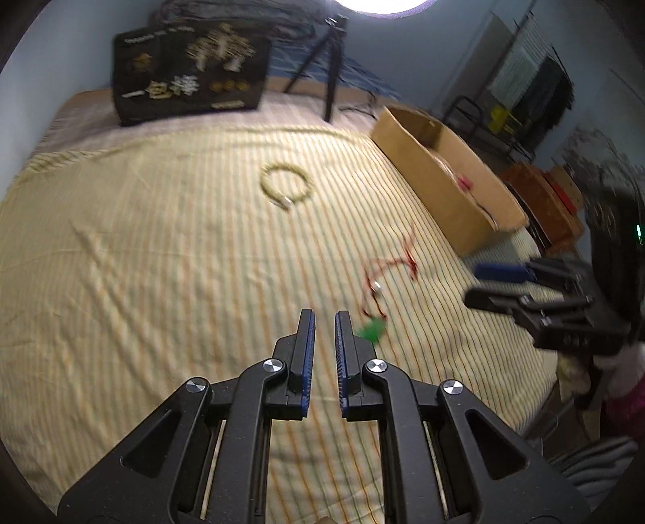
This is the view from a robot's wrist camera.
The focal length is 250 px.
Pixel (142, 157) lies at roughly eight inches from the camera.
The camera is separated from pixel (202, 304) by six inches.
The estimated depth of pixel (494, 395) from the camera is seven inches.
Pixel (187, 356) sits five inches from the camera.
Straight-line distance, pixel (273, 221) to pixel (142, 157): seven inches.
